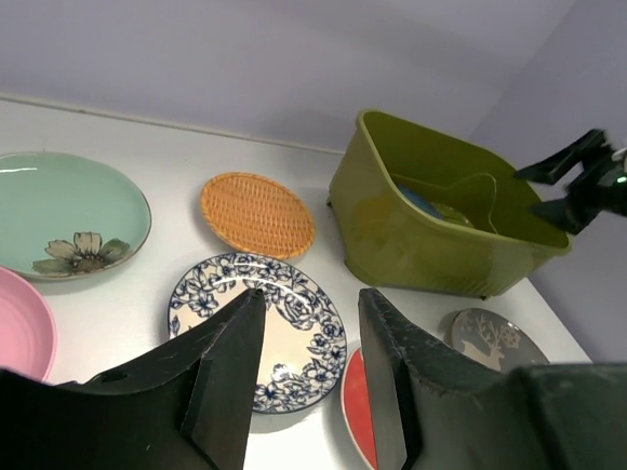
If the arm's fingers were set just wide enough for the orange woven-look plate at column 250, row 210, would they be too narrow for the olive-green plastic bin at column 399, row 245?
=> yes
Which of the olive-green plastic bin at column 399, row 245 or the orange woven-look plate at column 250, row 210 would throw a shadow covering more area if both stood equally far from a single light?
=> the olive-green plastic bin
